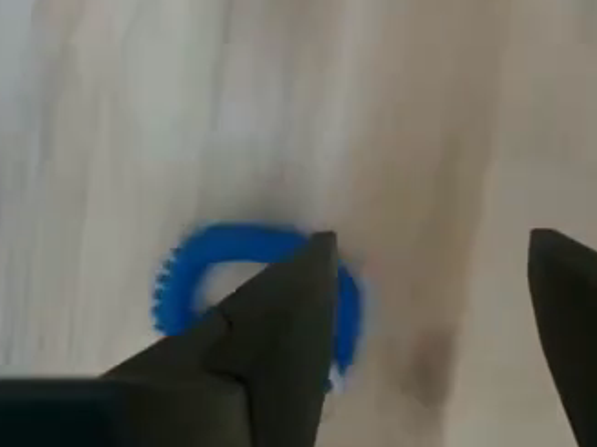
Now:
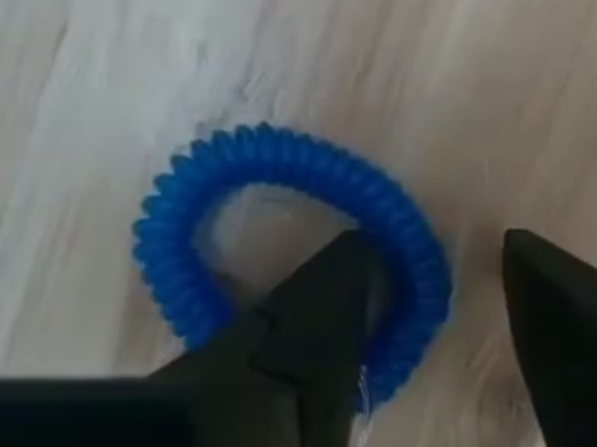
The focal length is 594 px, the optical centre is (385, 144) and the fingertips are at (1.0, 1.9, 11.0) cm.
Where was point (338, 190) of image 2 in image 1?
[275, 254]
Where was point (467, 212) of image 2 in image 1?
[367, 258]
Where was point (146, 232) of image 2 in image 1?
[161, 310]
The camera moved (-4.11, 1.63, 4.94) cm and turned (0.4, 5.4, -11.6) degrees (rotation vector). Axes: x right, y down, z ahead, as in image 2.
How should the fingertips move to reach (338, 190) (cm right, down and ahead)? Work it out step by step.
Match in image 1: (275, 254)
Lens distortion: small
Without the rotation = (275, 254) rotated by (-0.4, -5.4, 11.6) degrees = (195, 230)
Shift in x = 195 - 338 = -143 px
Pixels from centre = 195 - 385 = -190 px
Depth = (focal length * move right - pixels from centre * move ahead) / shift = (594 * (-4.11) - (-190) * 4.94) / (-143) = (-2441.34 - (-938.6)) / (-143) = -1502.74 / (-143) = 10.5 cm
Right of the camera = (x - centre x) * depth / focal length = (338 - 385) * 10.5 / 594 = -0.8 cm
Down from the camera = (y - centre y) * depth / focal length = (190 - 144) * 10.5 / 594 = 0.8 cm
Offset = (right, down, depth) - fingertips = (-0.8, 0.8, 10.5) - (1.0, 1.9, 11.0) = (-1.8, -1.1, -0.5) cm
Between the fingers? maybe
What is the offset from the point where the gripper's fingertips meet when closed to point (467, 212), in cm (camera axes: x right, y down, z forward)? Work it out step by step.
Match in image 1: (367, 258)
Lens distortion: small
Without the rotation = (367, 258) rotated by (-0.4, -5.4, 11.6) degrees = (288, 252)
Shift in x = 288 - 467 = -179 px
Pixels from centre = 288 - 385 = -97 px
Depth = (focal length * move right - pixels from centre * move ahead) / shift = (594 * (-4.11) - (-97) * 4.94) / (-179) = (-2441.34 - (-479.18)) / (-179) = -1962.16 / (-179) = 11.0 cm
Right of the camera = (x - centre x) * depth / focal length = (467 - 385) * 11.0 / 594 = 1.5 cm
Down from the camera = (y - centre y) * depth / focal length = (212 - 144) * 11.0 / 594 = 1.3 cm
Offset = (right, down, depth) - fingertips = (1.5, 1.3, 11.0) - (1.0, 1.9, 11.0) = (0.5, -0.6, 0.0) cm
Between the fingers? yes
